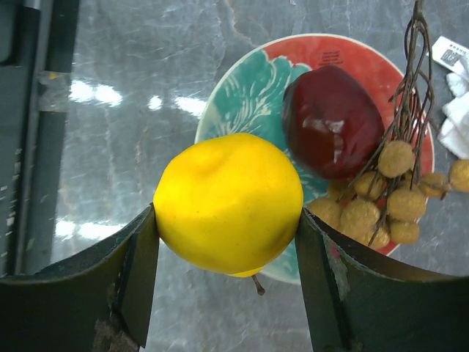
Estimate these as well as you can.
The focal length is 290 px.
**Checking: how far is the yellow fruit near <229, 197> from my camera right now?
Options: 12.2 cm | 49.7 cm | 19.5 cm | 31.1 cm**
12.2 cm

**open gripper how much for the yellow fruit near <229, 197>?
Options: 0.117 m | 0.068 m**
0.068 m

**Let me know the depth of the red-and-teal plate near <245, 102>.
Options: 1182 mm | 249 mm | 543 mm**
249 mm

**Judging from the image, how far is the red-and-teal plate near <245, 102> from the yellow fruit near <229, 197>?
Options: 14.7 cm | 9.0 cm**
14.7 cm

